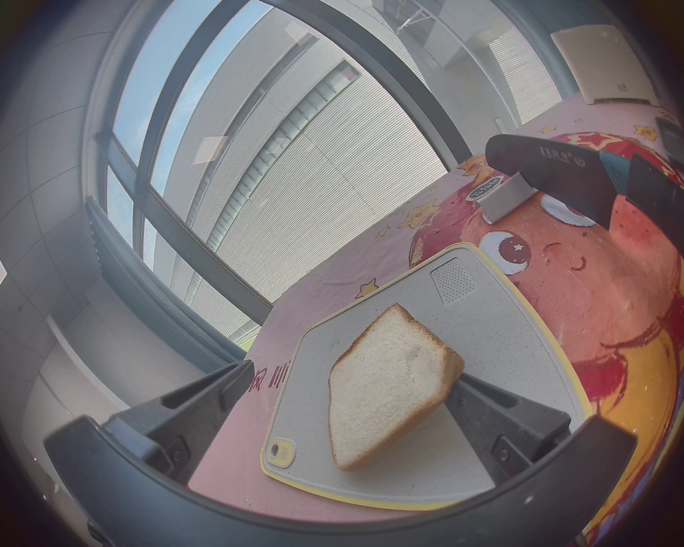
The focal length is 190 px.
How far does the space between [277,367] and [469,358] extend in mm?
264

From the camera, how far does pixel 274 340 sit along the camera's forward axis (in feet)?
1.182

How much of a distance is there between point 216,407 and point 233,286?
1351 mm

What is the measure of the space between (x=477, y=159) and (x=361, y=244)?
314mm

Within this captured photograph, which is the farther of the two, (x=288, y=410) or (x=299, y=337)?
(x=299, y=337)

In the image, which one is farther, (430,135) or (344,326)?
(430,135)

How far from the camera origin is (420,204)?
0.333 metres

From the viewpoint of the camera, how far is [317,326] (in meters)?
0.271

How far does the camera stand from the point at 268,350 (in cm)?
34.0

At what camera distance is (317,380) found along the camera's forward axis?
0.574 ft

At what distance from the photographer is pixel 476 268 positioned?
135mm

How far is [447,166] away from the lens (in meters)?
0.584

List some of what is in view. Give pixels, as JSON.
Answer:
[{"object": "white toaster", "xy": [606, 64]}, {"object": "black-handled knife", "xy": [556, 170]}]

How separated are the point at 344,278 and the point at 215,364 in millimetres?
1964

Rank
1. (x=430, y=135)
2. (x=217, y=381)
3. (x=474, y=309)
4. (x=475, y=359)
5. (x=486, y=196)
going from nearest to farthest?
(x=217, y=381), (x=475, y=359), (x=474, y=309), (x=486, y=196), (x=430, y=135)

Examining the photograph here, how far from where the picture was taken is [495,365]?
0.253ft

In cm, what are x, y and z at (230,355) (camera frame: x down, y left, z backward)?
(76.1, 103.3, -148.7)

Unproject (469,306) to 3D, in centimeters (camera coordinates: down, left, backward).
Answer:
(2.4, -9.3, -11.7)
